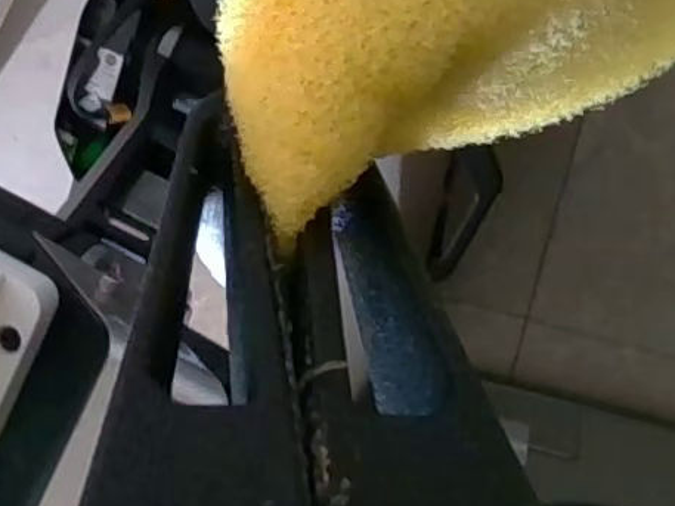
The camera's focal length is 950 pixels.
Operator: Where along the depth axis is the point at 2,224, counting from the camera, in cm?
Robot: Roughly 39.4 centimetres.
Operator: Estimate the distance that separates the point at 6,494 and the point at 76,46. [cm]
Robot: Just about 71.1 centimetres.
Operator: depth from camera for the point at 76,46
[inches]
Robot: It's roughly 38.5 inches from the lens.
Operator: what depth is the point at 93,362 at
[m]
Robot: 0.348 metres or so.
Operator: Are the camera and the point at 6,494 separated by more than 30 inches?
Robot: no
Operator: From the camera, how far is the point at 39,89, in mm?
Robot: 1004 millimetres, roughly.
